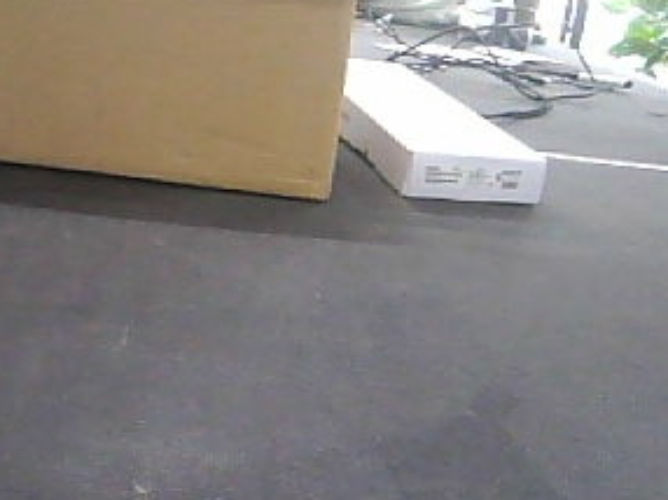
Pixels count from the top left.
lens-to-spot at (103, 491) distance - 492 mm
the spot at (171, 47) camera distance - 977 mm
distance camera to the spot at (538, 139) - 1491 mm
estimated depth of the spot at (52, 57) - 975 mm
